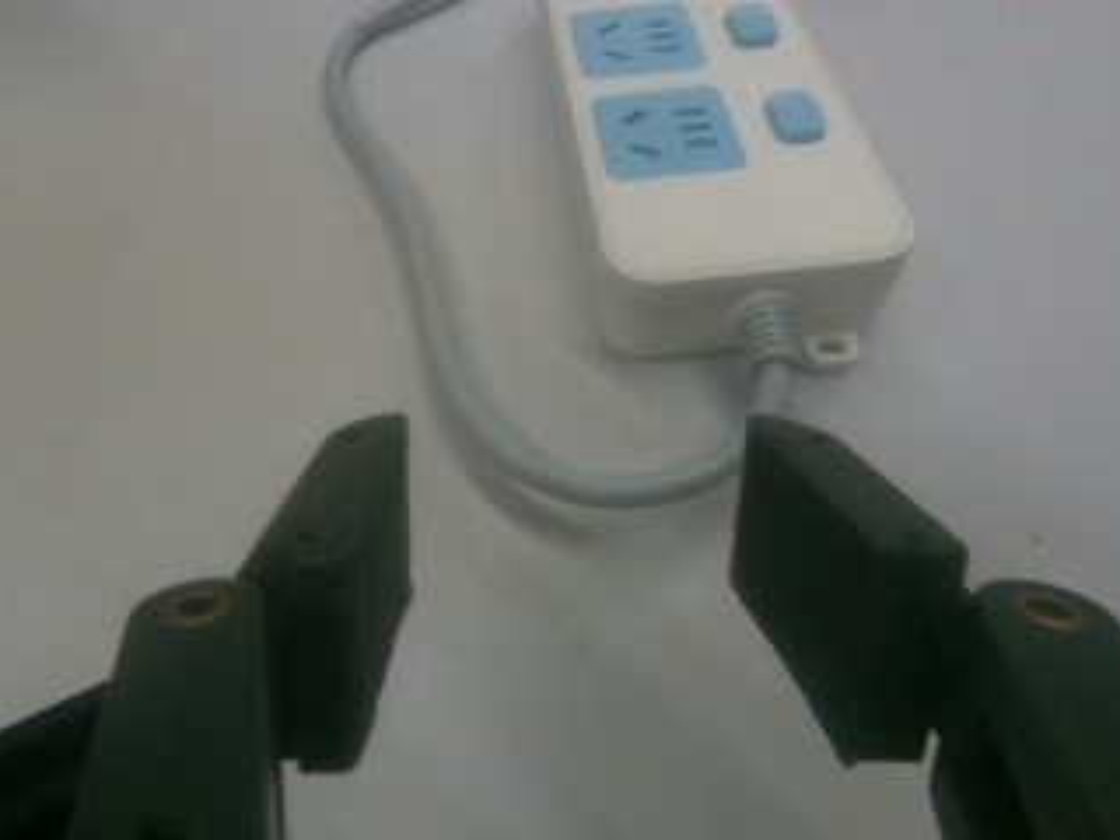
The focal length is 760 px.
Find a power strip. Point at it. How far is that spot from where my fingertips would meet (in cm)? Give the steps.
Where the fingertips would meet: at (565, 478), depth ≈ 11.2 cm
Power strip: at (736, 201), depth ≈ 17.5 cm
Ahead = object depth - fingertip depth = 17.5 - 11.2 = 6.3 cm
Right of the fingertips ≈ 4.5 cm
Down from the fingertips ≈ -5.9 cm
Distance = √(ahead² + right² + down²) = √(6.3² + 4.5² + (-5.9)²) = 9.7 cm
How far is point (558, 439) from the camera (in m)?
0.178
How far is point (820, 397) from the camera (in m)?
0.180
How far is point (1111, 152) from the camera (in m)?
0.219
